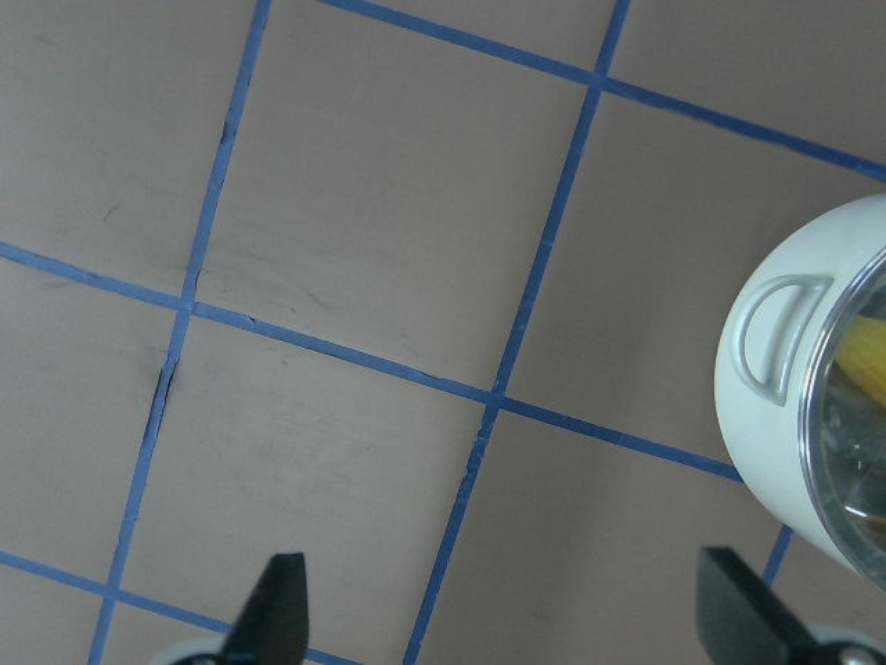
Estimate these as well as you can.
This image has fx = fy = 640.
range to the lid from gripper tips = 36.6cm
